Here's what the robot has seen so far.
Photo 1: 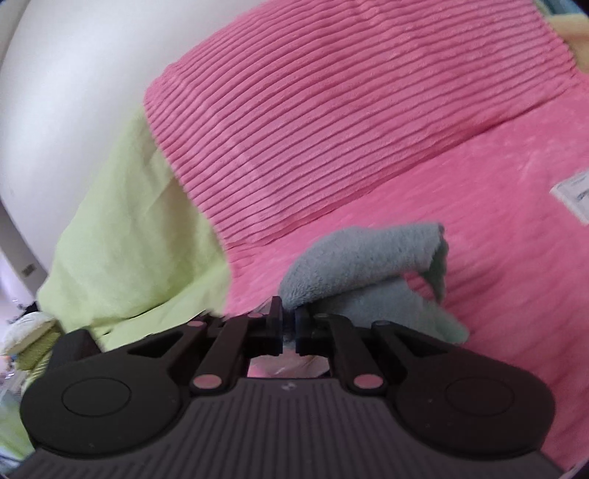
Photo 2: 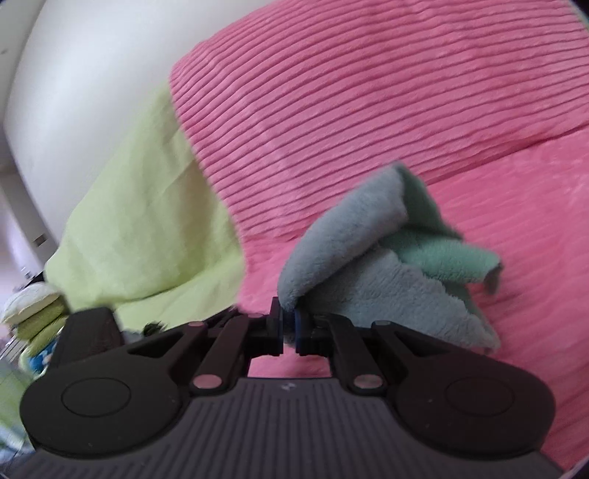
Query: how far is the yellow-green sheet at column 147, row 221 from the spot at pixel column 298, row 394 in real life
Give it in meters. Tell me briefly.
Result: approx 0.709 meters
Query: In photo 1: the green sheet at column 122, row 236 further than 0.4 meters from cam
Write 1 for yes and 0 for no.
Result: 1
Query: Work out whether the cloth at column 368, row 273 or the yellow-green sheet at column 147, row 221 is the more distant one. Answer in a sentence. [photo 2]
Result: The yellow-green sheet is further.
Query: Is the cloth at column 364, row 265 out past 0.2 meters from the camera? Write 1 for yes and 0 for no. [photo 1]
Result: 0
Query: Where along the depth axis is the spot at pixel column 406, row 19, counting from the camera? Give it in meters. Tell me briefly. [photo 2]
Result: Roughly 0.296 meters from the viewpoint.
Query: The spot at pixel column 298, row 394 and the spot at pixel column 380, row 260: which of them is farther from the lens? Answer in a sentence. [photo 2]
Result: That would be the spot at pixel column 380, row 260.
